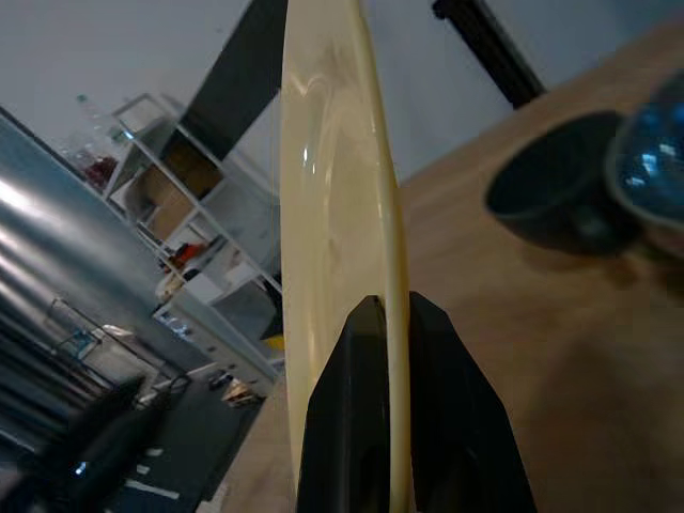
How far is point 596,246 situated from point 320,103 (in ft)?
0.59

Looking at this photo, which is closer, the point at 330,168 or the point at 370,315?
the point at 370,315

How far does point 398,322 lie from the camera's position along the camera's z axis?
72 mm

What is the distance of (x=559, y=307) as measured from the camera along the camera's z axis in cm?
26.2

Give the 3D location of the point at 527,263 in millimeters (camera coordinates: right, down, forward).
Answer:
(137, 9, 318)

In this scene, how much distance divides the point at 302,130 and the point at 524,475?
0.539ft

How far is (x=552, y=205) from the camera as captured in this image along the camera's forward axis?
0.24 m

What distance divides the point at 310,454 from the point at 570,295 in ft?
0.80

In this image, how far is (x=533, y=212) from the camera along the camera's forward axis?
0.25 metres

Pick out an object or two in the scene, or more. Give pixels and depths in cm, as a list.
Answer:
- plate (342, 246): 16.4 cm

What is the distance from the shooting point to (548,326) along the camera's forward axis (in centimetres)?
25.7

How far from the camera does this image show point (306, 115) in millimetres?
188

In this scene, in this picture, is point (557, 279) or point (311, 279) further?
point (557, 279)

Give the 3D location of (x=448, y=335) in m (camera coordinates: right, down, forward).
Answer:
(0.020, 0.015, 0.079)

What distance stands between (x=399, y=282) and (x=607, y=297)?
218 mm

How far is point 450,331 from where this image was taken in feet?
0.26

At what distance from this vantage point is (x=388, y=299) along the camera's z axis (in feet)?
0.24

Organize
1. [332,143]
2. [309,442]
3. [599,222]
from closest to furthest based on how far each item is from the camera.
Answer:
[309,442] → [332,143] → [599,222]
